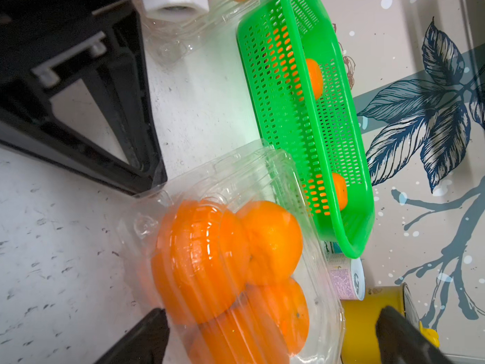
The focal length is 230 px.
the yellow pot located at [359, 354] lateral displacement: 5.8 inches right
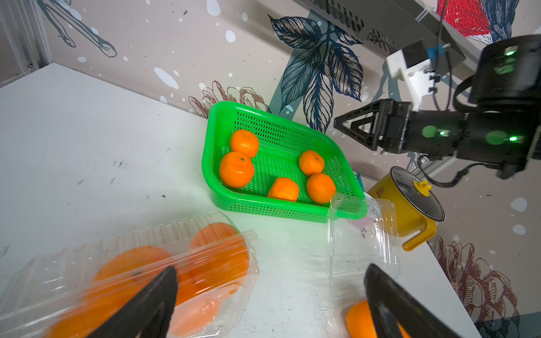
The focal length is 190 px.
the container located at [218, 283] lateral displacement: 1.9 inches left
